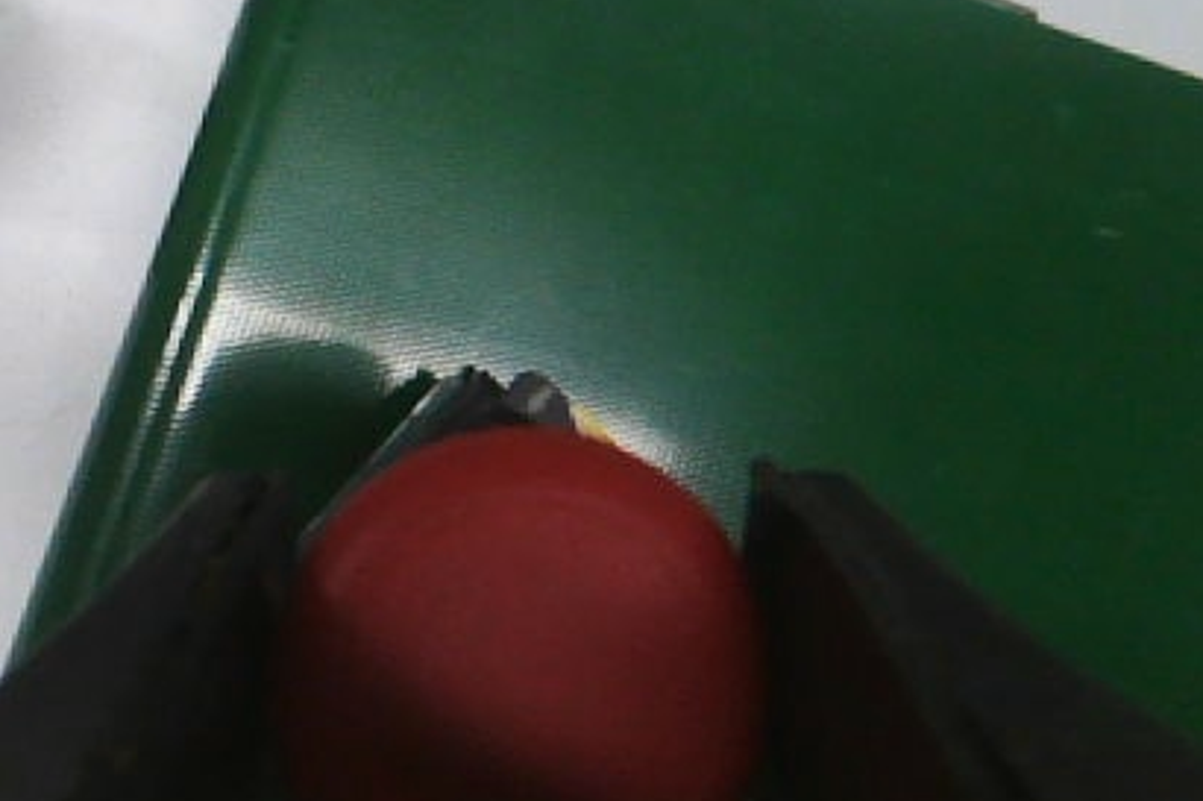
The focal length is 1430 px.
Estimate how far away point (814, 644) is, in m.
0.106
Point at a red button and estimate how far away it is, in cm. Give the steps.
Position in the image: (523, 649)
Endpoints: (280, 689), (761, 689)
Size in the image = 761 - 280 = 481 px
Real size: about 3.7 cm
Depth = focal length * real size / size in the image = 1430 * 3.7 / 481 = 11.0 cm
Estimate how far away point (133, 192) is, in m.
0.261
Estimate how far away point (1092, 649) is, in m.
0.207
